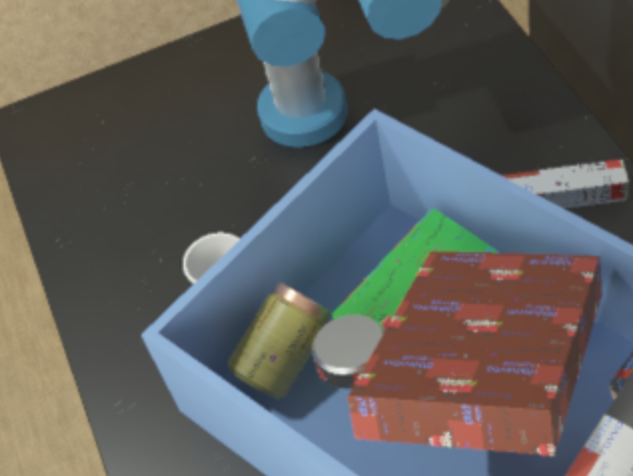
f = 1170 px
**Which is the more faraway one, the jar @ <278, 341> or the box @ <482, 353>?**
the jar

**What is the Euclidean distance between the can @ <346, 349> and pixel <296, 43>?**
0.44 m

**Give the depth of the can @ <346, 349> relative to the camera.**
1.30 m

